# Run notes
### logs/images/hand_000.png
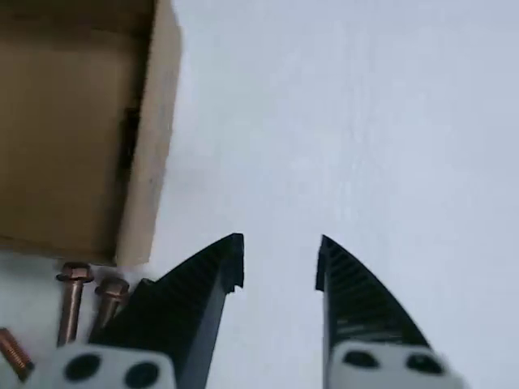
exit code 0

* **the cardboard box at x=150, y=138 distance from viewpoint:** 20 cm.
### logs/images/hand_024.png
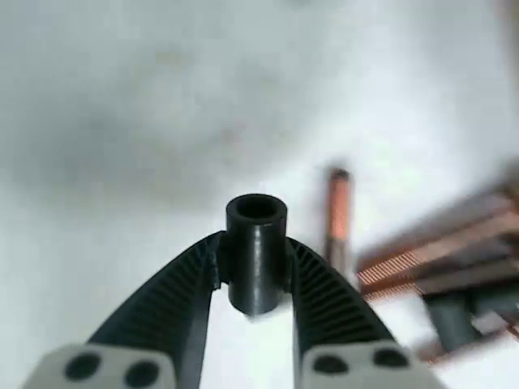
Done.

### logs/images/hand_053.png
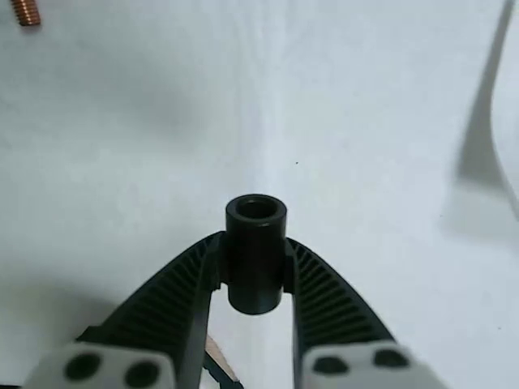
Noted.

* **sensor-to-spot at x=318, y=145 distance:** 19 cm.
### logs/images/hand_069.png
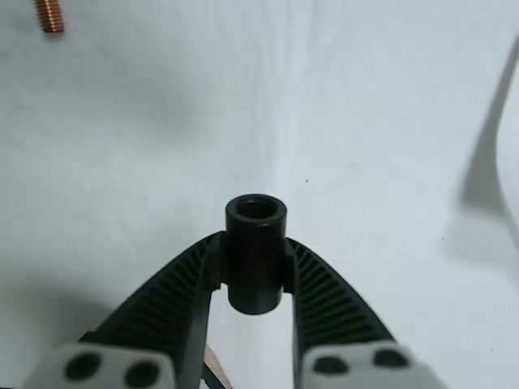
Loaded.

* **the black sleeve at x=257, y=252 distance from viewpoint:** 12 cm.
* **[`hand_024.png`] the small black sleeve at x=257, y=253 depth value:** 12 cm.
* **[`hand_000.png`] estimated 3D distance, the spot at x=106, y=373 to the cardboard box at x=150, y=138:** 15 cm.
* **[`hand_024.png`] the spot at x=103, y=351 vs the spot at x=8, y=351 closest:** The spot at x=103, y=351.
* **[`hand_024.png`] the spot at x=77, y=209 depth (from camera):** 16 cm.
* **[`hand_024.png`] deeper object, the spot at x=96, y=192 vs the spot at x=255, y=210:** The spot at x=96, y=192.
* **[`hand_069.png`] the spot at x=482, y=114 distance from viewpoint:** 19 cm.
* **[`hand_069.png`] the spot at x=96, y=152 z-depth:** 19 cm.
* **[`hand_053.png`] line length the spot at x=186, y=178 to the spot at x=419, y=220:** 13 cm.
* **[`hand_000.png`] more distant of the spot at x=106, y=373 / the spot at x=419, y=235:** The spot at x=419, y=235.
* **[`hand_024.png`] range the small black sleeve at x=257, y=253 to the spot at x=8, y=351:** 17 cm.
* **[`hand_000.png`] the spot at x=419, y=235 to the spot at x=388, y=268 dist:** 3 cm.
